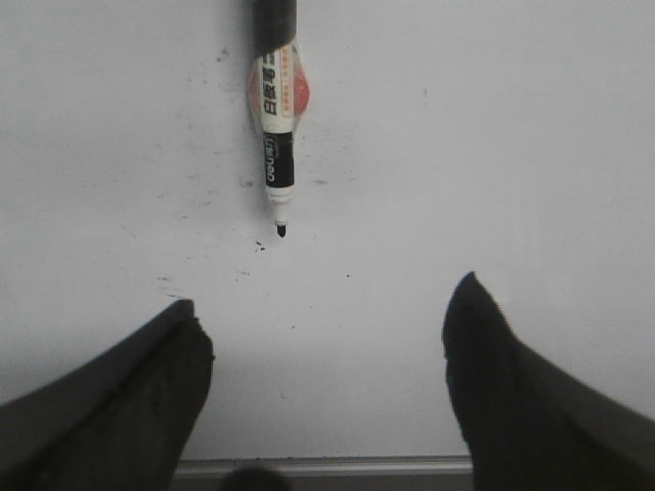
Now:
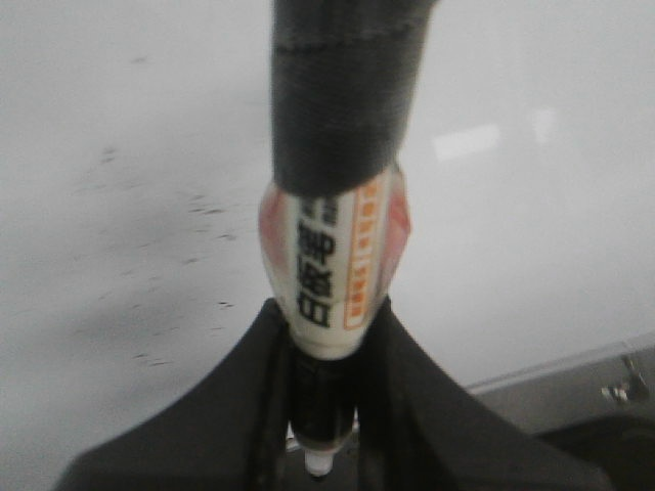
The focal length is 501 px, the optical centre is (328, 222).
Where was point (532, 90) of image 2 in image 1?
[582, 107]
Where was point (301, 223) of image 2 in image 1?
moved
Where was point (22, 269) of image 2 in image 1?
[118, 133]
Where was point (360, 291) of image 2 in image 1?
moved
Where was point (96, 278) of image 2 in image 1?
[172, 167]
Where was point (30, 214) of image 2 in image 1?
[152, 80]
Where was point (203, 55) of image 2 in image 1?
out of view
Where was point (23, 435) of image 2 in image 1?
[17, 332]
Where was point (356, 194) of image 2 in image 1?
moved
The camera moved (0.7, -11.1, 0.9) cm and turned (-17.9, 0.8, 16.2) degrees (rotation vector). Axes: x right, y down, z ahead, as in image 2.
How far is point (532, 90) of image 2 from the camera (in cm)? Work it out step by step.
In image 1: (582, 107)
Lens distortion: small
Corrected for the turn = (582, 107) rotated by (17.9, -0.8, -16.2) degrees = (540, -154)
Parallax in y = -154 - 90 = -244 px
Pixels from centre = -154 - 222 = -376 px
Depth = (focal length × move down - pixels from centre × move ahead) / parallax = (501 × (-11.1) - (-376) × 0.9) / (-244) = (-5561.1 - (-338.4)) / (-244) = -5222.7 / (-244) = 21.4 cm
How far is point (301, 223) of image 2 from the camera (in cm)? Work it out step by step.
In image 1: it moved, so can't triangulate
Depth ≈ 8.2 cm
